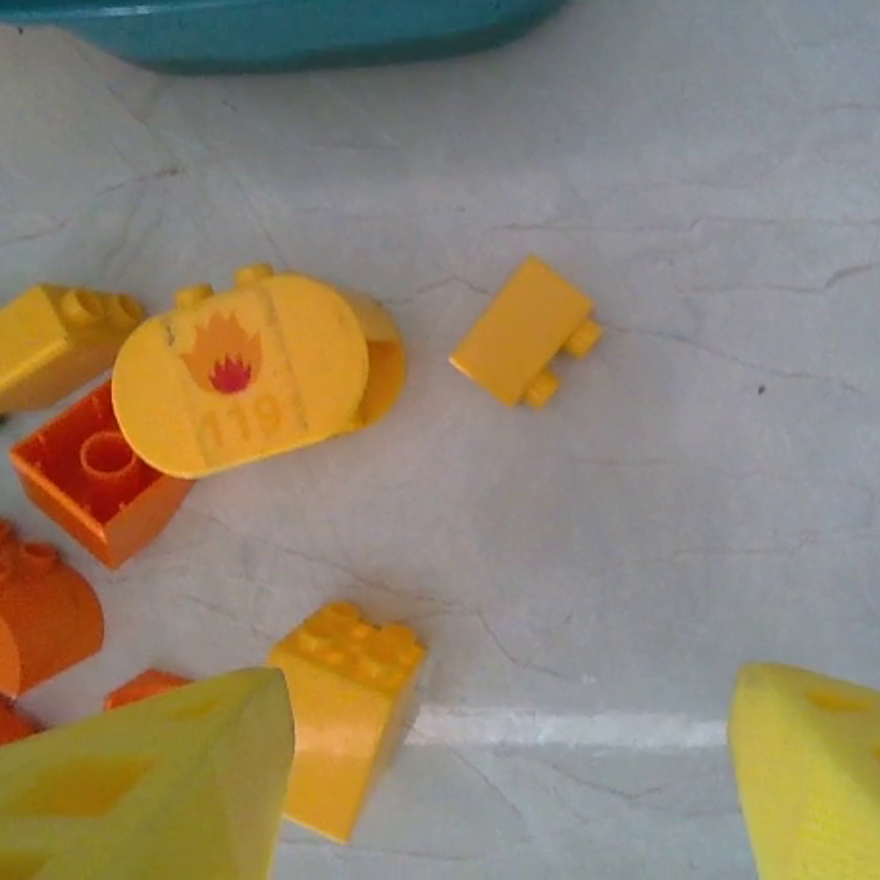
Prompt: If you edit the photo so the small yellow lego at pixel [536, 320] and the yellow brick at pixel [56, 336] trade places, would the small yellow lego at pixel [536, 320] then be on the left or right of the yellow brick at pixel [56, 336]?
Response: Left.

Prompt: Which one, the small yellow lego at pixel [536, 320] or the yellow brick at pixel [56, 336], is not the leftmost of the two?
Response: The small yellow lego.

